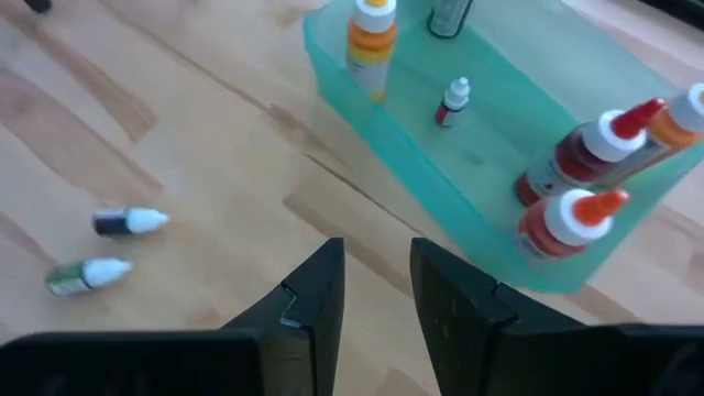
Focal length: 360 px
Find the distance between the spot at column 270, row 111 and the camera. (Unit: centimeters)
30.7 cm
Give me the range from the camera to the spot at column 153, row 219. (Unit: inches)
10.1 in
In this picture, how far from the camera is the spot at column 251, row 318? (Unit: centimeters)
6.2 cm
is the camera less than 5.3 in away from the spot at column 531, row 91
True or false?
False
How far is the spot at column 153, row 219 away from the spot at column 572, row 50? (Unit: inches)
15.9 in
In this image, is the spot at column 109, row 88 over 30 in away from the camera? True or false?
False
